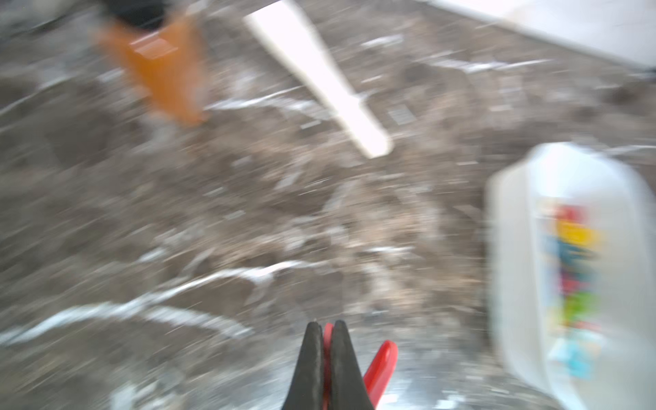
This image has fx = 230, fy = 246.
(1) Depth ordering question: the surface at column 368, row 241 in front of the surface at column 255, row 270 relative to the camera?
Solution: No.
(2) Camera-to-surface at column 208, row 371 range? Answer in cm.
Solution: 18.4 cm.
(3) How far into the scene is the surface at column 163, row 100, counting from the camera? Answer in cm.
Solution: 18.7 cm.
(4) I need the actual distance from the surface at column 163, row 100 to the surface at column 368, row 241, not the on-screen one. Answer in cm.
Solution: 21.9 cm.
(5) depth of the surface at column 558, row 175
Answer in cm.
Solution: 29.1 cm.
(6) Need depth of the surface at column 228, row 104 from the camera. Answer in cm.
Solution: 23.6 cm.
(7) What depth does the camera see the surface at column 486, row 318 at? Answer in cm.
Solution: 25.7 cm.
